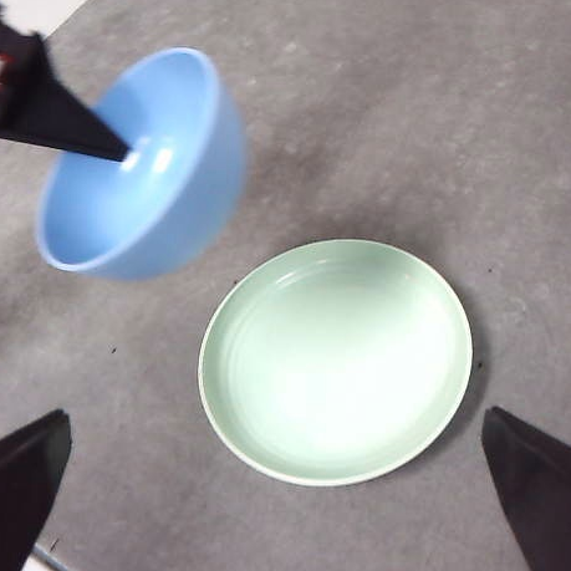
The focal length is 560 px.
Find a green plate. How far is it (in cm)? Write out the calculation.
Location: (336, 352)
Opposite edges: (199, 362), (470, 362)
Size in pixels = 470 - 199 = 271 px
Real size ≈ 19.6 cm
Distance from the camera = focal length · real size / size in pixels = 560 · 19.6 / 271 = 40.5 cm
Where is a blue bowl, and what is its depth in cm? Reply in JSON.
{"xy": [90, 213], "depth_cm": 38.8}
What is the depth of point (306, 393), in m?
0.413
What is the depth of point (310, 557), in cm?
35.4
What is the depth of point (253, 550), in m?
0.366
